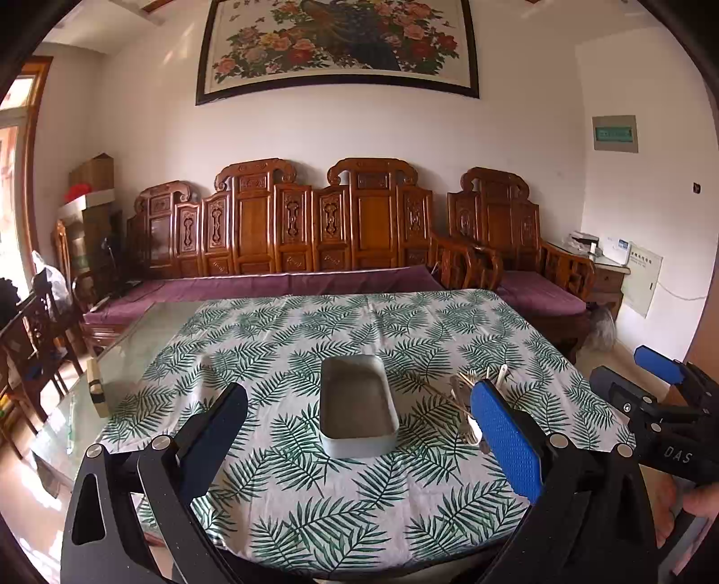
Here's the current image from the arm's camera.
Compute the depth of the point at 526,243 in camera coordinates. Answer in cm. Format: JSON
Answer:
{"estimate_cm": 158.2}
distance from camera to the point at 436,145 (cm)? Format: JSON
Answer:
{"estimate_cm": 143.6}
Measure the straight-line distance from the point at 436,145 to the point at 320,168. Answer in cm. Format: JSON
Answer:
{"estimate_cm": 72.0}
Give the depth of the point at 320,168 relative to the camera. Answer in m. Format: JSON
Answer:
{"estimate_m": 1.472}
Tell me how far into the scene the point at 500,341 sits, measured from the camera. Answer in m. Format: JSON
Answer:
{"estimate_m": 0.686}
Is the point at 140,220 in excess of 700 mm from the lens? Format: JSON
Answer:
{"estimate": true}
